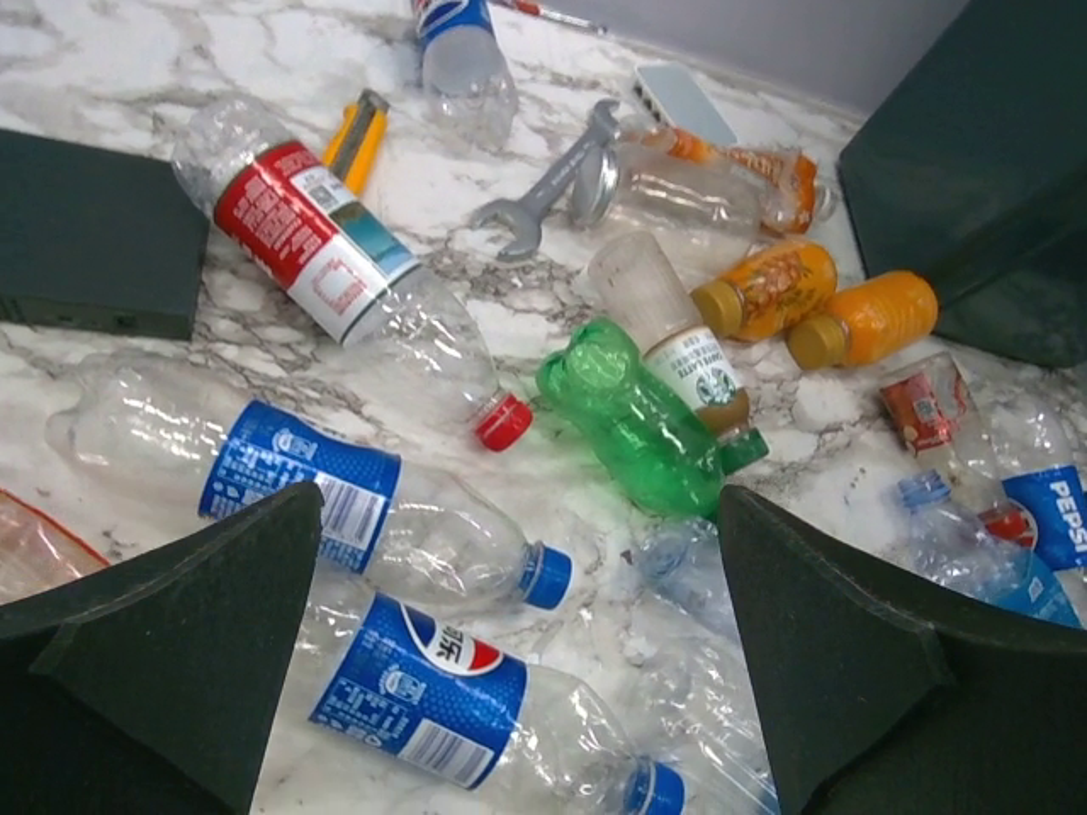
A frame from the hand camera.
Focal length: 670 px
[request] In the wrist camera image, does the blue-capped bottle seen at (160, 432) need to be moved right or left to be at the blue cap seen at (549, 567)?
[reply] Right
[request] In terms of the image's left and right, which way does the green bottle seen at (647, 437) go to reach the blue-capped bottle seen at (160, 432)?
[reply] Left
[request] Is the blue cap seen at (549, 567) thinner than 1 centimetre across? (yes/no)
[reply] No
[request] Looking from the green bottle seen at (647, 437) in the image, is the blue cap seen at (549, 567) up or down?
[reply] Down
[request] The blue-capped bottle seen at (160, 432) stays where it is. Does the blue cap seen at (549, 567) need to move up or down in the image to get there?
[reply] Up
